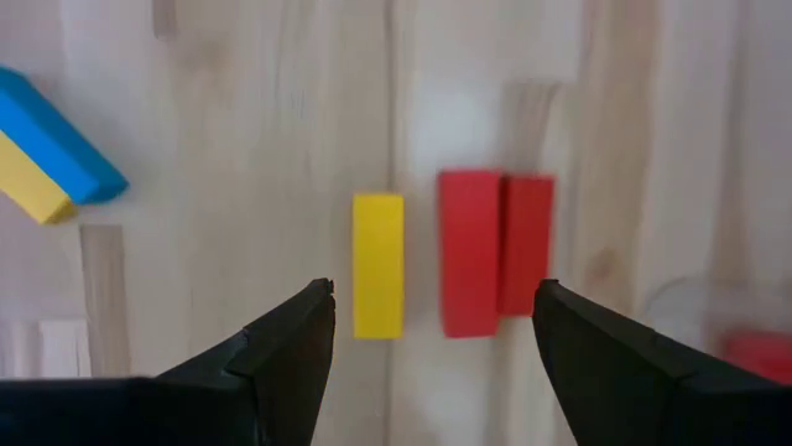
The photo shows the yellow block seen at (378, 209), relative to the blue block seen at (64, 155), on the right.
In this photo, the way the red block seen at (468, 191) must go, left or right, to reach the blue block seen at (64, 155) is left.
